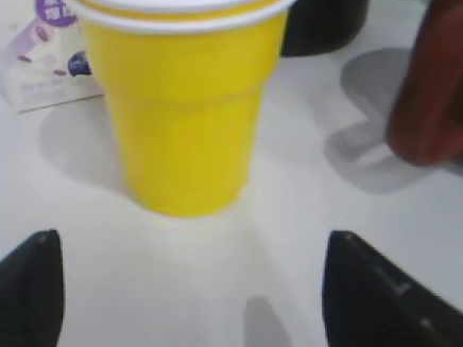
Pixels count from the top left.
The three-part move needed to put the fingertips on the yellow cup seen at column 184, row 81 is 0 cm to the left, 4 cm up and 3 cm forward.
